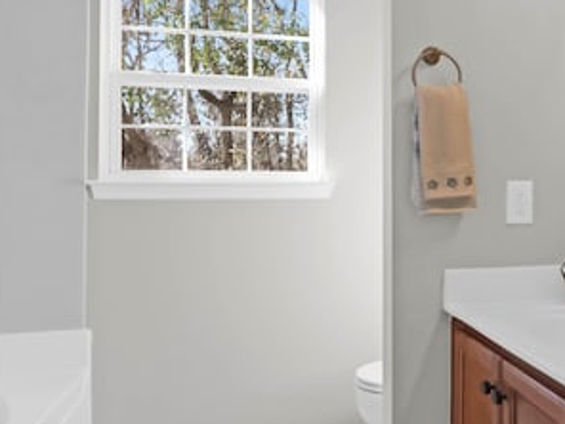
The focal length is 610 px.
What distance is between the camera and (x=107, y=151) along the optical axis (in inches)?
112

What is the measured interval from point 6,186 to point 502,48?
6.59 ft

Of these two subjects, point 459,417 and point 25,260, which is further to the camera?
point 25,260

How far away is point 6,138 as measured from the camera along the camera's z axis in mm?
2685

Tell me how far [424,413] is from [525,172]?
813 mm

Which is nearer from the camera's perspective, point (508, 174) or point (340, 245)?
point (508, 174)

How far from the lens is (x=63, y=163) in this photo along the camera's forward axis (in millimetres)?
2717

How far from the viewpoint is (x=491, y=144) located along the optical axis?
1.82 metres

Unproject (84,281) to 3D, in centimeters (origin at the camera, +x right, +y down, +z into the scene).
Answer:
(-80, 29, 276)

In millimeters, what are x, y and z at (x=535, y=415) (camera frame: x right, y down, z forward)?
(544, 439, 1243)

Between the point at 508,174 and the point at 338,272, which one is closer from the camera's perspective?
the point at 508,174

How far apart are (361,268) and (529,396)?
1619 millimetres

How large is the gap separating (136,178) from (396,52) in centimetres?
146

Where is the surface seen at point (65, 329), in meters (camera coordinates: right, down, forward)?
(-0.86, 0.48, 2.72)

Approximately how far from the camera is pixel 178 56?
2903mm

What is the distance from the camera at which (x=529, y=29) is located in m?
1.81

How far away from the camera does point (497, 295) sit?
1.82 metres

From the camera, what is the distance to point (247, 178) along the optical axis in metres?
2.86

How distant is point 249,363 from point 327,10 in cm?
166

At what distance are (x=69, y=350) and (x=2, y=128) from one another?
93cm

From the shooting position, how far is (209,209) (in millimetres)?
2825
